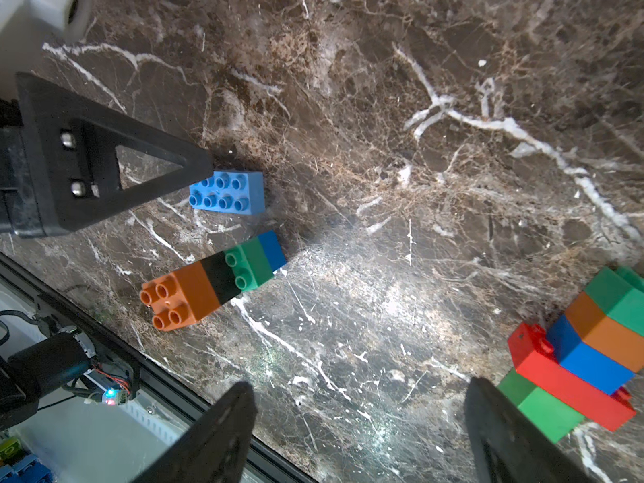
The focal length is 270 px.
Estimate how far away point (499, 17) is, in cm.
15.7
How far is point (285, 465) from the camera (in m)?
0.33
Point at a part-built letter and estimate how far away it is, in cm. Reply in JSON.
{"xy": [595, 347], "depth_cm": 15.6}
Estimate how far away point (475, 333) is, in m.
0.21
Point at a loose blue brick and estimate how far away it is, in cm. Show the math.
Location: (227, 193)
Edge pixels: (189, 191), (263, 194)
Apparent span = sqrt((263 - 189)^2 + (194 - 191)^2) = 74 px
Real span ≈ 6.5 cm
Distance = focal length * real span / apparent span = 270 * 6.5 / 74 = 23.7 cm
